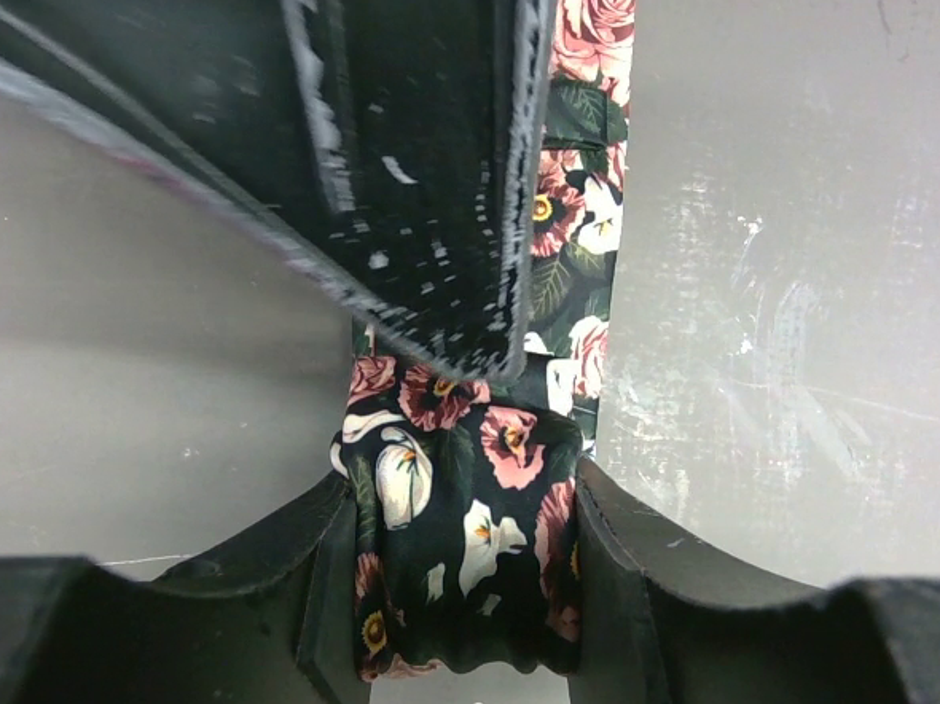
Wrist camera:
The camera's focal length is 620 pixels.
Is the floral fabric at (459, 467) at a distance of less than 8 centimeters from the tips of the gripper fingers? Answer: yes
